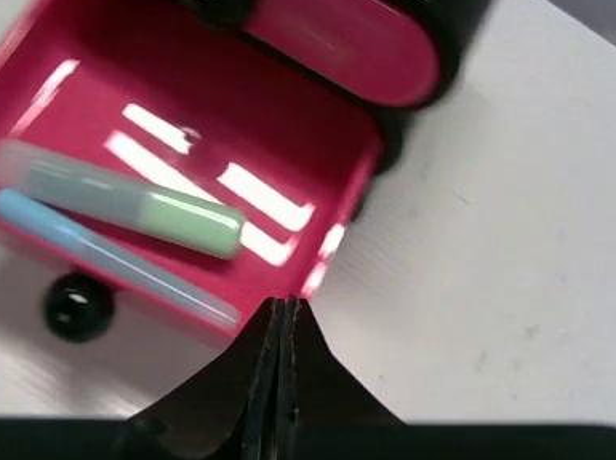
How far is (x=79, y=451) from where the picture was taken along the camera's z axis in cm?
3.3

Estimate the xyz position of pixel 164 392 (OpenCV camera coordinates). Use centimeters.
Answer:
(-7.5, 8.4, 32.4)

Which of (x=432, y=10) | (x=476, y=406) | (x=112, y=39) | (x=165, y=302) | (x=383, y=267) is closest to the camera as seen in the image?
(x=432, y=10)

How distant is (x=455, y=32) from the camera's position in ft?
0.786

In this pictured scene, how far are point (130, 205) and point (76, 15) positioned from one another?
0.101 metres

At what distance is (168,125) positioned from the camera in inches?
12.09

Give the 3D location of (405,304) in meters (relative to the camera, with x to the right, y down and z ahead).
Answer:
(0.059, 0.045, 0.381)

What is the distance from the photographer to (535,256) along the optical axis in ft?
1.380

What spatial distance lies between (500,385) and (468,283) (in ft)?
0.217

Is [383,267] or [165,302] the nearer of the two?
[165,302]

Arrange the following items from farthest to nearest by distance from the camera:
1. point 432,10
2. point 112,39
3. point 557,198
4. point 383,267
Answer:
point 557,198 → point 383,267 → point 112,39 → point 432,10

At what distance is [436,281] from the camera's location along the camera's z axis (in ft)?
1.287

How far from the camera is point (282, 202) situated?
0.304 metres

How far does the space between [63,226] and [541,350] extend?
291 millimetres

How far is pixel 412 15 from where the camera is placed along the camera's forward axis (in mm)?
235

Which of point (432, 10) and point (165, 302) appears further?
point (165, 302)

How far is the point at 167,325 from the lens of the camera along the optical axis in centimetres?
33.9

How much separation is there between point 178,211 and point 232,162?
0.140 ft

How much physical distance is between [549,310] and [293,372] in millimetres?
348

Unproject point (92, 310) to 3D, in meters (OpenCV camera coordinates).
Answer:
(-0.089, 0.033, 0.257)

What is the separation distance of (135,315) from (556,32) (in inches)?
16.23

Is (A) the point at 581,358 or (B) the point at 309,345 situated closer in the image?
(B) the point at 309,345

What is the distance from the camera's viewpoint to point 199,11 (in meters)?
0.243
